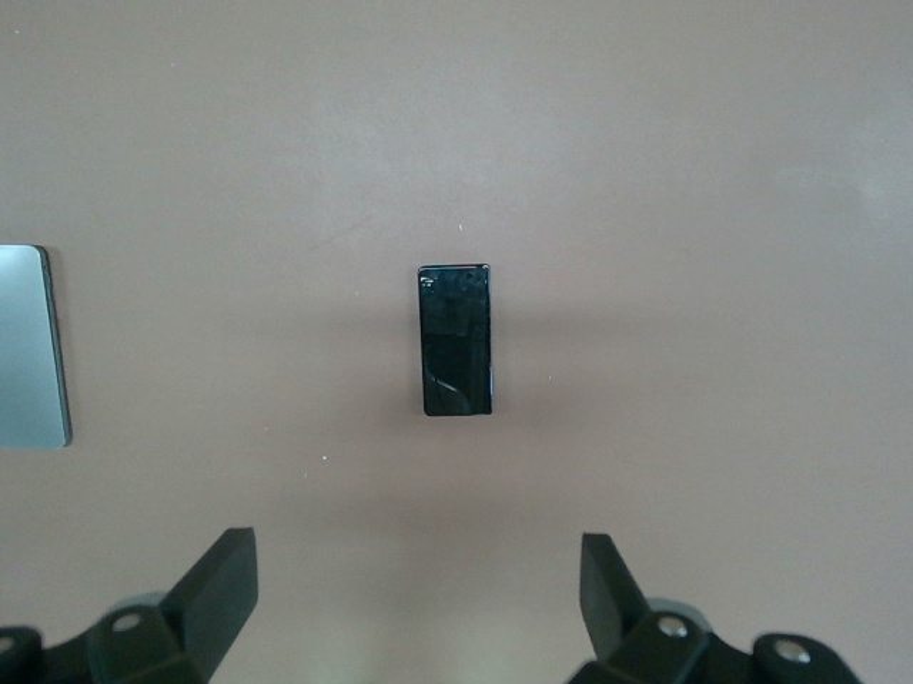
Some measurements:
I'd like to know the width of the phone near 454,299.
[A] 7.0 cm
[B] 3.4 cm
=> A
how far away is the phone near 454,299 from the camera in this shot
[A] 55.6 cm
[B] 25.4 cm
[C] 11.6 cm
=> A
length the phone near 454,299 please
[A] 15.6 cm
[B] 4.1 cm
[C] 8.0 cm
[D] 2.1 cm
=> A
